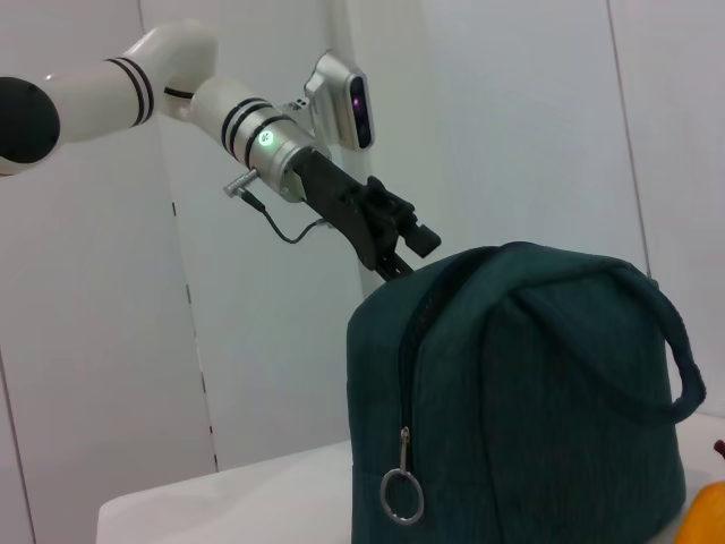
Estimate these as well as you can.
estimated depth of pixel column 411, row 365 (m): 0.39
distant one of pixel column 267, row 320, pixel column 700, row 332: pixel column 267, row 320
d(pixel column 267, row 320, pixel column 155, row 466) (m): 0.40
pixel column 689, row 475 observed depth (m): 0.58
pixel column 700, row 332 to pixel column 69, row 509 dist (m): 1.32
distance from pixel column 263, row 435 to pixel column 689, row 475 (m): 1.11
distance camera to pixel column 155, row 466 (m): 1.52
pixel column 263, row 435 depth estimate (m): 1.54
